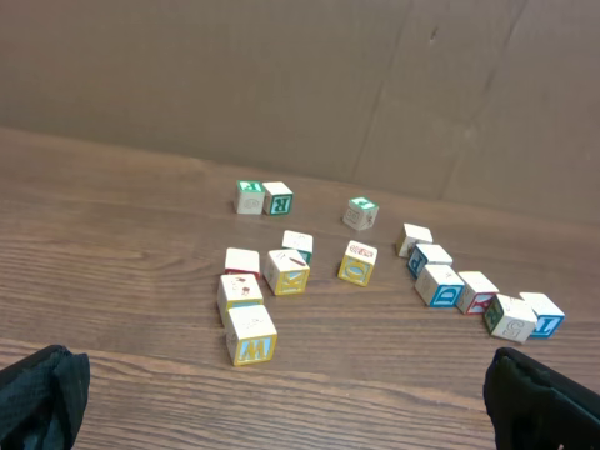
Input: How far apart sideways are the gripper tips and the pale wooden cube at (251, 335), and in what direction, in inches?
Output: 0.5 inches to the left
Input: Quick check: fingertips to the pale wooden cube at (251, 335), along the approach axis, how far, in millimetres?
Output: 154 millimetres
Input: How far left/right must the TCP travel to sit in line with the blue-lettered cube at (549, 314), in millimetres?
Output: 258 millimetres to the right
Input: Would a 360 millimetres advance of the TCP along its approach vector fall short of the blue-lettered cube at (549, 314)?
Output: Nope
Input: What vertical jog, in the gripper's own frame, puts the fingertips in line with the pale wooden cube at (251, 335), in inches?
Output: 4.9 inches down
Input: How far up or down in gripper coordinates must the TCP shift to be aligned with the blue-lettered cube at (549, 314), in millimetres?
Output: 166 millimetres down
